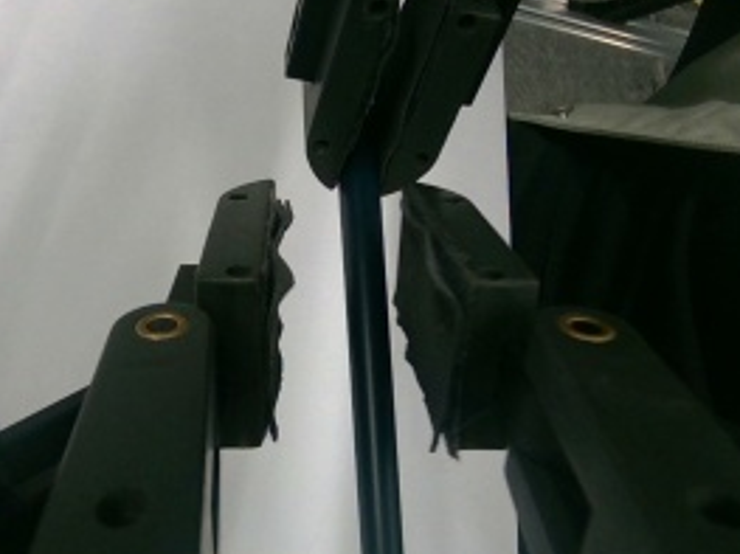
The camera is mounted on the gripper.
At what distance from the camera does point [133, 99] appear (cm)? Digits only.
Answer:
20.0
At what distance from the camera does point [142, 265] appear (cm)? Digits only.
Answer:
17.6
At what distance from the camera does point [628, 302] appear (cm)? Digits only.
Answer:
27.5
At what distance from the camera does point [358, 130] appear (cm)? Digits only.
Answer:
11.1
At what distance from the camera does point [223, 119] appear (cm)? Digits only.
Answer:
20.6
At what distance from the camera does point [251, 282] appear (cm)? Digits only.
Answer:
7.5
